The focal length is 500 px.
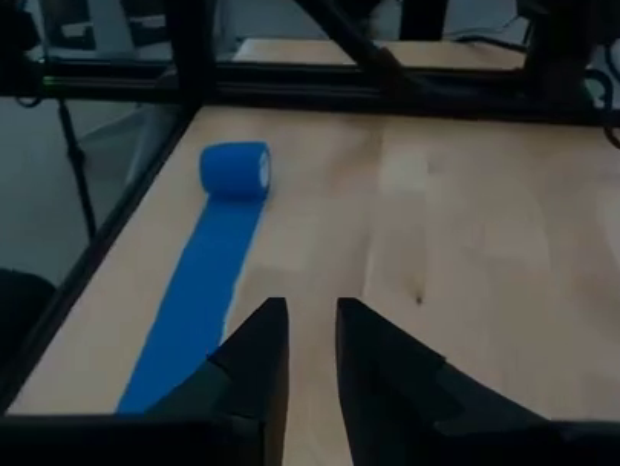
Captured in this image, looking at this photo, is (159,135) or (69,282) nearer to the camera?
(69,282)

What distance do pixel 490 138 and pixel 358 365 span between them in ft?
1.47

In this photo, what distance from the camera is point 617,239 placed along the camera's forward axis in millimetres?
388

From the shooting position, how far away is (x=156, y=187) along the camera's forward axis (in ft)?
1.46

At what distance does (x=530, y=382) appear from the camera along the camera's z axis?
303 millimetres

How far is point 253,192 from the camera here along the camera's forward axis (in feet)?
1.38

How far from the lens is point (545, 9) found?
45.8cm

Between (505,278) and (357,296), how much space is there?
0.343 ft

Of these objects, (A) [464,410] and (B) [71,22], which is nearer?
(A) [464,410]

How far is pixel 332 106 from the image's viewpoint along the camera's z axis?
52.8cm

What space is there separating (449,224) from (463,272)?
0.05 m

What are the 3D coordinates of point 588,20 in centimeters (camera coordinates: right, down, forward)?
(23.6, -18.1, 44.6)

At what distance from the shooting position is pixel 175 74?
53.8 centimetres

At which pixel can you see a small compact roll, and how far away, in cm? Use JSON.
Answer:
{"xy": [234, 170], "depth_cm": 41.2}

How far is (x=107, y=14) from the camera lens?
1.28 m

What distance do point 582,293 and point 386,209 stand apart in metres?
0.15

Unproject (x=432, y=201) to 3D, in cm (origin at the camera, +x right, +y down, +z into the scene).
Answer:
(9.9, -2.6, 42.2)

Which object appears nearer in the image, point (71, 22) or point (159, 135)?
point (159, 135)
